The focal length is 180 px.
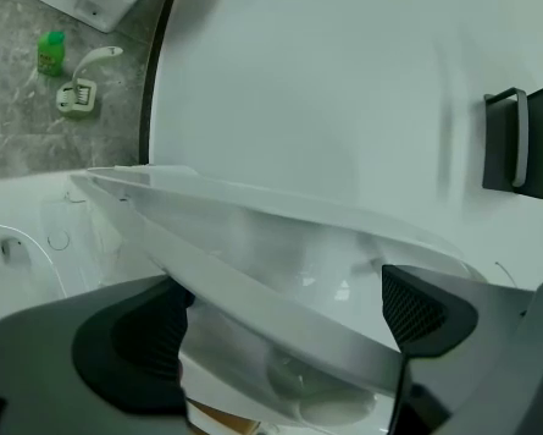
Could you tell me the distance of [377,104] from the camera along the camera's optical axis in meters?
0.244

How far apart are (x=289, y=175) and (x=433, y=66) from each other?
334mm

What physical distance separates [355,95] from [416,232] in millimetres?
262

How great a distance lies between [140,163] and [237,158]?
0.500 m

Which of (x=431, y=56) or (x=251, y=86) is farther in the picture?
(x=251, y=86)

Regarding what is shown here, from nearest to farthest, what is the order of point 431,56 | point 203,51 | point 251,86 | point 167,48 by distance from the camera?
point 431,56, point 251,86, point 203,51, point 167,48

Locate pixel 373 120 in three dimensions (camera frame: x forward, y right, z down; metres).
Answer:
(0.255, 0.173, -0.159)

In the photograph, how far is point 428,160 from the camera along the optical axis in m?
0.231

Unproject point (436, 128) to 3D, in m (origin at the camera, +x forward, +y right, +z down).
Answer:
(0.211, 0.266, -0.133)

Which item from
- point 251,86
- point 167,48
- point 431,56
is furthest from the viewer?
point 167,48

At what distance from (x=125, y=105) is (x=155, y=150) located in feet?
0.790

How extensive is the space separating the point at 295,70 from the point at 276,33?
0.116 meters

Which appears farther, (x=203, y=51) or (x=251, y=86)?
(x=203, y=51)

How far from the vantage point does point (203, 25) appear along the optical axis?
0.368m

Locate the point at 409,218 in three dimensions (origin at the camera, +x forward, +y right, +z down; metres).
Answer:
(0.269, 0.232, 0.009)

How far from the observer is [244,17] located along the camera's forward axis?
30.3 cm

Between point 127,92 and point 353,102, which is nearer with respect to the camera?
point 353,102

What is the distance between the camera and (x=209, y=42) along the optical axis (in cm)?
37.4

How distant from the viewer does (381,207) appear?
28.7cm

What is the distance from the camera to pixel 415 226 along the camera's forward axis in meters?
0.267

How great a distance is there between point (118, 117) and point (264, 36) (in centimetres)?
60.2

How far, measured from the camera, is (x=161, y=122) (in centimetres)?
52.8

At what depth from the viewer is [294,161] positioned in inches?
13.49
